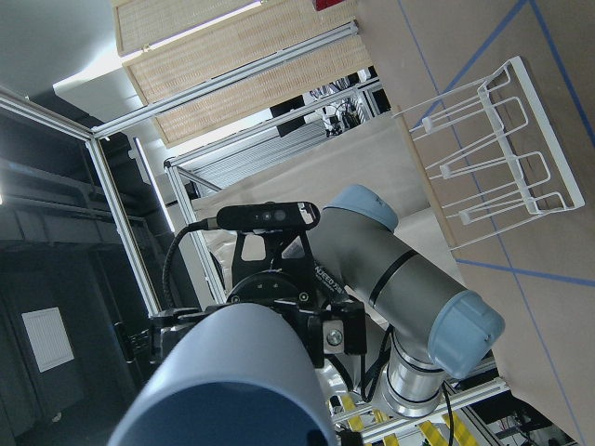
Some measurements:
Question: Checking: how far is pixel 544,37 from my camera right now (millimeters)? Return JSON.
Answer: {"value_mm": 531}

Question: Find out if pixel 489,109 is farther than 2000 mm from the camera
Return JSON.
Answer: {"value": false}

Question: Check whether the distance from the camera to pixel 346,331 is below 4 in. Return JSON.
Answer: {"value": false}

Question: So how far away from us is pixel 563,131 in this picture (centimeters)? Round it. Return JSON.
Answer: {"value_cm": 57}

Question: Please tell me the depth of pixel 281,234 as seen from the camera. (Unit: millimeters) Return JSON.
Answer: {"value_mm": 371}

